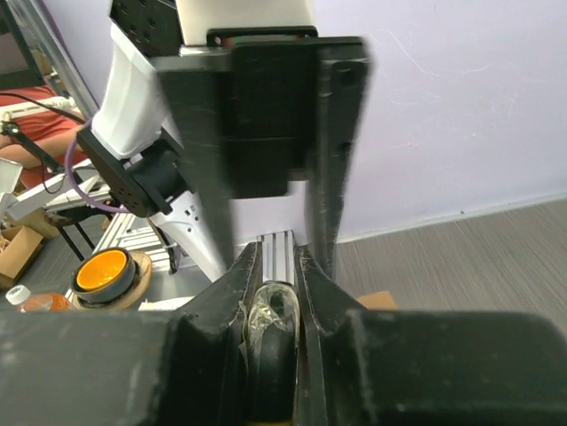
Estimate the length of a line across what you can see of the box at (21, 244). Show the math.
True span ≈ 38.6 cm
Endpoints: (19, 277), (23, 226)
Span in the image = √((23 - 19)² + (277 - 226)²) = 51 px
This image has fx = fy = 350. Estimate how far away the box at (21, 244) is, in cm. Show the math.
Distance from the camera = focal length · true span / span in the image = 350 · 38.6 / 51 = 264.9 cm
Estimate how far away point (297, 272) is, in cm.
11.0
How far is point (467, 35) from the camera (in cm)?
60.0
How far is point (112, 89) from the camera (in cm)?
33.5
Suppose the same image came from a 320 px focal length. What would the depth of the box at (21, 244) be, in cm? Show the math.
Distance from the camera = focal length · true span / span in the image = 320 · 38.6 / 51 = 242.2 cm
